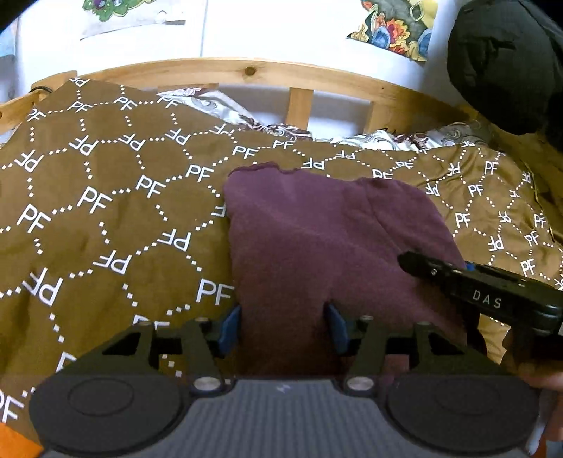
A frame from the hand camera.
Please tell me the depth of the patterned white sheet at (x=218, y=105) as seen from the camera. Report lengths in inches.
approximately 16.0 inches
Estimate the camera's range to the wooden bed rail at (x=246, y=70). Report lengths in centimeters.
approximately 39.7 centimeters
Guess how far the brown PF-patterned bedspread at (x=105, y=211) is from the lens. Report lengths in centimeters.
approximately 21.0 centimeters
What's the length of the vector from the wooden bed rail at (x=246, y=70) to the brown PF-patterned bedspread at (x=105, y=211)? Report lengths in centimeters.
approximately 35.7 centimeters
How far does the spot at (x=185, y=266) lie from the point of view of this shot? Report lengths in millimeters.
approximately 229 millimeters
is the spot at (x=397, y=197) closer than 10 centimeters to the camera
no
